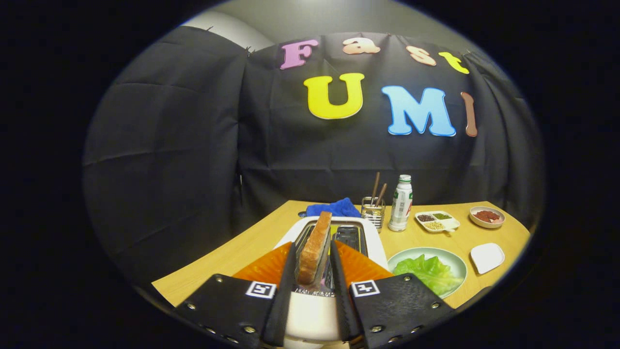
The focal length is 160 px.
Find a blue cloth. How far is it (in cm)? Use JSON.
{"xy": [341, 209], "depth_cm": 52.8}
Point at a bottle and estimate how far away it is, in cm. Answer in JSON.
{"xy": [403, 193], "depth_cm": 42.6}
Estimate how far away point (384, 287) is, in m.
0.058
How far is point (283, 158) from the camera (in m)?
0.837
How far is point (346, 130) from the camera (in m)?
0.711
